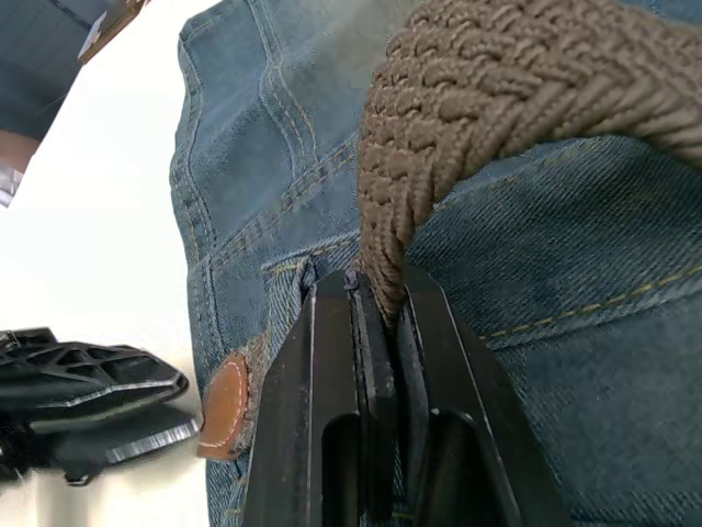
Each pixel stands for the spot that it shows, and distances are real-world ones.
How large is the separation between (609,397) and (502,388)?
0.033 metres

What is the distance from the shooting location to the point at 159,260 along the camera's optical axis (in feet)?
0.721

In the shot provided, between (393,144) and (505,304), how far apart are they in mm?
49

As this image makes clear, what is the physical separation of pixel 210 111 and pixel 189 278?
10.7cm

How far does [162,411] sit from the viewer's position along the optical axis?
5.77 inches

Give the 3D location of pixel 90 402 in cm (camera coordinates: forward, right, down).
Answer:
(13.9, -8.6, 4.7)

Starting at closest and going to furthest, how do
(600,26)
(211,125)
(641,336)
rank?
(600,26)
(641,336)
(211,125)

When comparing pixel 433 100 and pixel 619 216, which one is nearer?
pixel 433 100

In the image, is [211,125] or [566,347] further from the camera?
[211,125]

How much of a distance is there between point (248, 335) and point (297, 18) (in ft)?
0.547

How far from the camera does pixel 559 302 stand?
9.0 cm

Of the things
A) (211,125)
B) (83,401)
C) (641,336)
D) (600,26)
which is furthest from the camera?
(211,125)

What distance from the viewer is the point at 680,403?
0.073m

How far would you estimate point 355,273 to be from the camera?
0.082 meters

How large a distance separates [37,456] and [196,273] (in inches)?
3.40

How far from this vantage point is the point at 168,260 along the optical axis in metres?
0.214

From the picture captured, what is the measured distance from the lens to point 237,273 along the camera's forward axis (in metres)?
0.171

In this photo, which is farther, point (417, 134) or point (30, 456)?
point (30, 456)

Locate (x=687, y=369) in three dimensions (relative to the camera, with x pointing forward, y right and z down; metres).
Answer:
(0.074, 0.059, 0.019)

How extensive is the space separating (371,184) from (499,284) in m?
0.045

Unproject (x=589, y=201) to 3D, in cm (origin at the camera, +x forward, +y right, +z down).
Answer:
(9.2, 5.2, -1.3)

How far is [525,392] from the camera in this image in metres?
0.088

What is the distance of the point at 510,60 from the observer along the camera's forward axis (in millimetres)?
58
